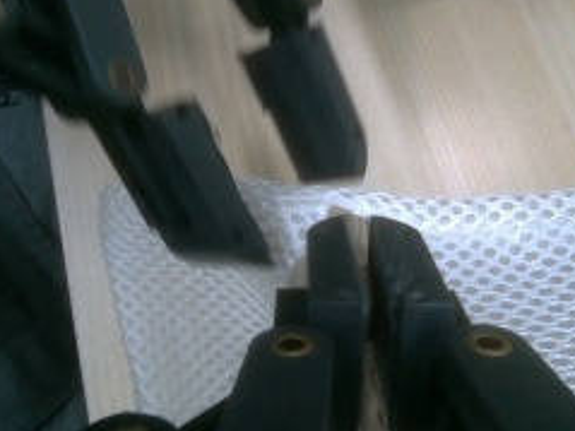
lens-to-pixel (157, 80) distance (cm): 21.1
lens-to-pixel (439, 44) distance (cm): 20.3
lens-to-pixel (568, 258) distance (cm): 13.9
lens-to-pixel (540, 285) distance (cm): 13.8
